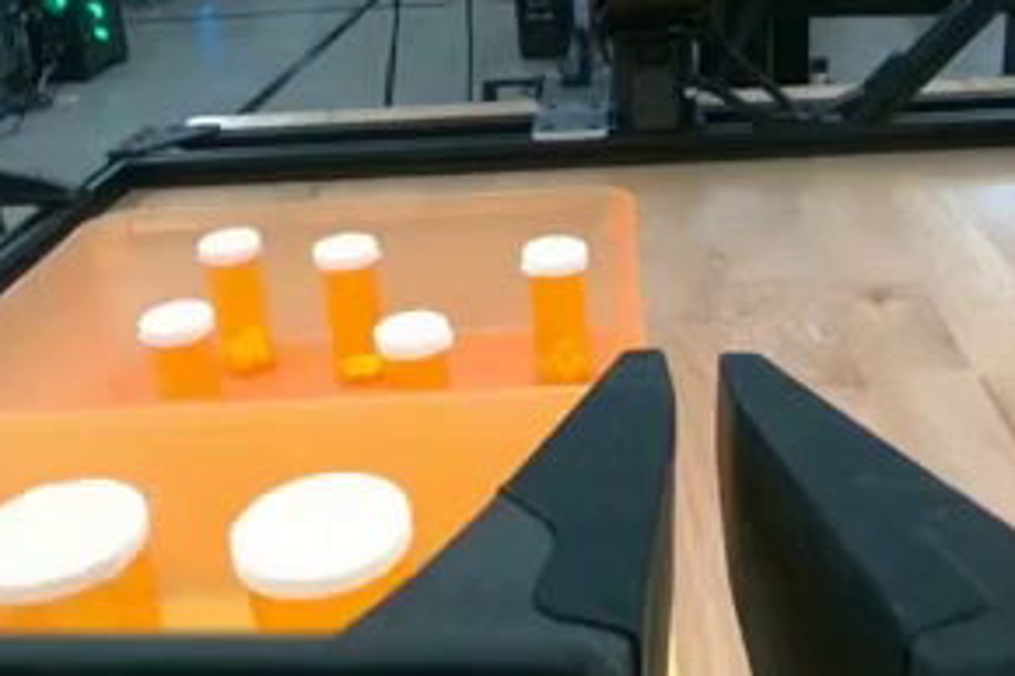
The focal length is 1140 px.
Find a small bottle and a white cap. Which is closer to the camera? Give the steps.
Small bottle: pixel (229, 250), depth ≈ 48.9 cm
White cap: pixel (323, 530), depth ≈ 28.3 cm
Depths: 28.3 < 48.9
Closer: white cap
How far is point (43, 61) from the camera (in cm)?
444.0
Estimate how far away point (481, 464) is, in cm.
34.8
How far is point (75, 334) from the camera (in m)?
0.487
